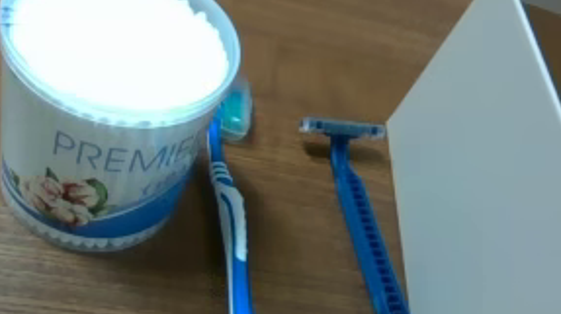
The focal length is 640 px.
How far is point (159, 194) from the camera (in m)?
0.23
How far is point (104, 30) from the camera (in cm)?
21.0
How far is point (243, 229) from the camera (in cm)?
26.4
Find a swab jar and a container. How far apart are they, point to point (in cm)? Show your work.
Swab jar: pixel (116, 36), depth ≈ 21.0 cm
Container: pixel (94, 157), depth ≈ 20.2 cm
Difference in the image plane ≈ 4.1 cm
Depth difference = 21.0 - 20.2 = 0.8 cm
Total distance = √(difference in the image plane² + depth difference²) = √(4.1² + 0.8²) = 4.2 cm
